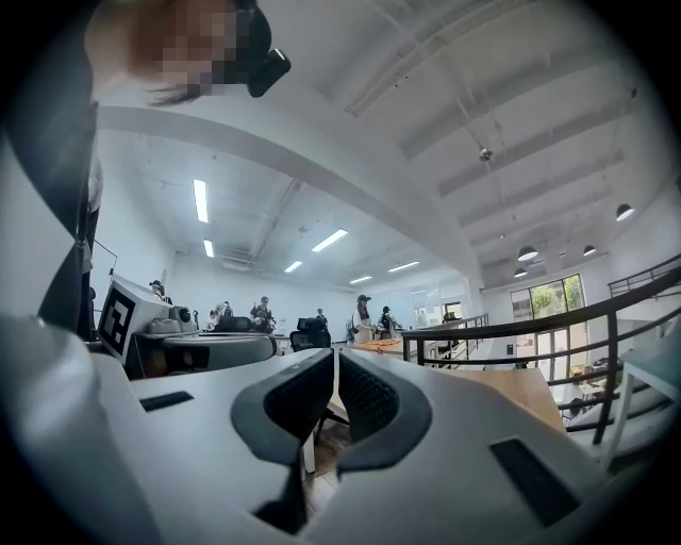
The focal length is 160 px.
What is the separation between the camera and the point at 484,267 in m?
6.028

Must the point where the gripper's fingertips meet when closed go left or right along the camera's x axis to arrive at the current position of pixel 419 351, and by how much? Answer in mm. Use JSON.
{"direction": "right", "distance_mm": 707}

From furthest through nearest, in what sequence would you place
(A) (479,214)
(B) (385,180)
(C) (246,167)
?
1. (A) (479,214)
2. (C) (246,167)
3. (B) (385,180)

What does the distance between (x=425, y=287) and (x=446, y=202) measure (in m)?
3.515

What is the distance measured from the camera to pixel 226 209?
3.366 metres

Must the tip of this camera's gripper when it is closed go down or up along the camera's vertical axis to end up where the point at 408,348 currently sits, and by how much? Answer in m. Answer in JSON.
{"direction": "down", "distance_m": 0.666}

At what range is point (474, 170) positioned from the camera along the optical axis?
2.525 meters

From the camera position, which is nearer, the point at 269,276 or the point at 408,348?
the point at 408,348

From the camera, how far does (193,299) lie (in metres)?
4.557

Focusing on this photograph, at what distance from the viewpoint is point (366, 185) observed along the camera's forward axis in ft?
4.535

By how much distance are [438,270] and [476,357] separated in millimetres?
3744

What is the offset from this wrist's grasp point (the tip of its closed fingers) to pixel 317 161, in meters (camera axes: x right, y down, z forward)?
(-0.157, -0.879, 0.965)

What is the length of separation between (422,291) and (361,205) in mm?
5637

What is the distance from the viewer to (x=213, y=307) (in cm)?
492.4

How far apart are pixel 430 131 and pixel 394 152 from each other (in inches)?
28.32

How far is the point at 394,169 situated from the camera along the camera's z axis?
200.7cm

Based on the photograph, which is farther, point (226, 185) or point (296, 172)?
point (226, 185)

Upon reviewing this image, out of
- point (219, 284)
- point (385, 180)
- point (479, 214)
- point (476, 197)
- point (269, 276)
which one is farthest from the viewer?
point (269, 276)

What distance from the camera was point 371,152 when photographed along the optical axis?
171.0 cm

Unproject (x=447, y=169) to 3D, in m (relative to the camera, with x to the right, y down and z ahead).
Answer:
(2.245, -2.104, 2.656)

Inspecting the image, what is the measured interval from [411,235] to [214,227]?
5.078 m

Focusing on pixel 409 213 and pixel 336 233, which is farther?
pixel 336 233

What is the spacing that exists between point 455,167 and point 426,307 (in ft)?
15.858

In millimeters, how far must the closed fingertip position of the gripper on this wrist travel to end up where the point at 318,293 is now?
7336

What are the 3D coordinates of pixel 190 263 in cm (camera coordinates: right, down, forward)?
(-556.5, -27.9, 478.2)

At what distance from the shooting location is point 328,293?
24.410ft

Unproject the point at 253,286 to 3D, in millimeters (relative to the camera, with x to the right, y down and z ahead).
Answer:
(-3419, 639, 5982)
